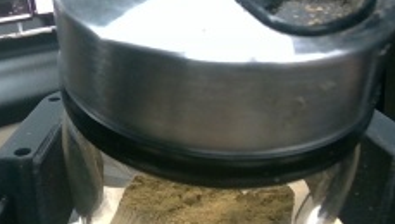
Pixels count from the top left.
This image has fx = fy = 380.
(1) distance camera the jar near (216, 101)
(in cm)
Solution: 5.1 cm
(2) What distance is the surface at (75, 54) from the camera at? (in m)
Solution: 0.056 m
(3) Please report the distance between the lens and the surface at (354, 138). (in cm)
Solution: 6.4 cm
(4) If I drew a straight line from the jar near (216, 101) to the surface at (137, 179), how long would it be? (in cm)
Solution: 2.0 cm
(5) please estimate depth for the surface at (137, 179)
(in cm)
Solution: 6.1 cm
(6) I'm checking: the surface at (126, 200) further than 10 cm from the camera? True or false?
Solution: false
